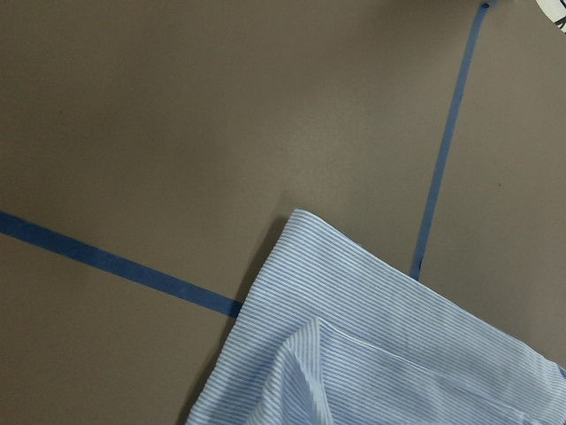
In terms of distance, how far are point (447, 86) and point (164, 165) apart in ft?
0.829

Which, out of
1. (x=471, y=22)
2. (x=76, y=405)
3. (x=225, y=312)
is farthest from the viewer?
(x=471, y=22)

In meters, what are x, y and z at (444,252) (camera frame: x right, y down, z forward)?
(0.130, 0.031, 0.333)

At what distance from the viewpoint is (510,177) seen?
0.381 meters

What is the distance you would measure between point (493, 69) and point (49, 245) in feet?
1.289

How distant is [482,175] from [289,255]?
0.210 m

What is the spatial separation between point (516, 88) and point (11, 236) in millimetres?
431

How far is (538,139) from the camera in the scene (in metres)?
0.405

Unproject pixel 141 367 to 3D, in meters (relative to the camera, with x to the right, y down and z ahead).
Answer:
(-0.077, 0.083, 0.224)

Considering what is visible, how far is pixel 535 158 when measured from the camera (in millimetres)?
401

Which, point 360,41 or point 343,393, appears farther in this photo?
point 360,41

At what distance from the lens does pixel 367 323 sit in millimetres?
282

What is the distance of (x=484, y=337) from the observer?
0.326 metres

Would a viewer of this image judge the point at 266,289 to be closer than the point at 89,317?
No

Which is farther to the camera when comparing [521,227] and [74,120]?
[521,227]

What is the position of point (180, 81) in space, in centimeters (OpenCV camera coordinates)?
(-6.2, -8.1, 25.0)

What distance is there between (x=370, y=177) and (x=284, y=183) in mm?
72

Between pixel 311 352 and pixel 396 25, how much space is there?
0.864 ft

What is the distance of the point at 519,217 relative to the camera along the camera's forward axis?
1.248ft

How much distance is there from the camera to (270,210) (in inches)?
10.55

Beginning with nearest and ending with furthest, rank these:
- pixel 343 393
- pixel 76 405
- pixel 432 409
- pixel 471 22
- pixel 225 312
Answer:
pixel 76 405 < pixel 225 312 < pixel 343 393 < pixel 432 409 < pixel 471 22

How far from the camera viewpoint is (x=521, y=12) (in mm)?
416

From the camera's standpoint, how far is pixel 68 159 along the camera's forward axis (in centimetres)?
21.9
